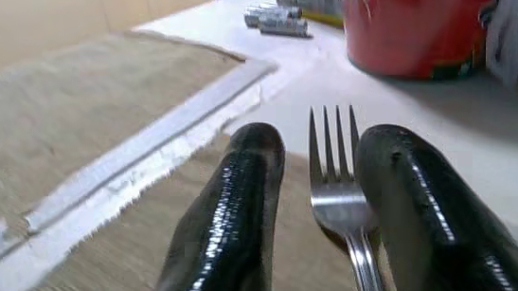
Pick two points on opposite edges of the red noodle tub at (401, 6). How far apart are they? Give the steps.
Actual size: about 10.1 cm
Edges: (343, 9), (494, 3)
Apparent size = sqrt((494 - 343)^2 + (9 - 3)^2) = 151 px
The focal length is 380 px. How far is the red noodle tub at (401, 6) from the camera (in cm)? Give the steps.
Distance = focal length * actual size / apparent size = 380 * 10.1 / 151 = 25.4 cm
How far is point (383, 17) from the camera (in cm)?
25.2
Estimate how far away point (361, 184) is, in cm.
10.8
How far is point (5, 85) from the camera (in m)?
0.27
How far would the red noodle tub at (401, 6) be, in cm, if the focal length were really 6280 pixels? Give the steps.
Distance = focal length * actual size / apparent size = 6280 * 10.1 / 151 = 420.1 cm
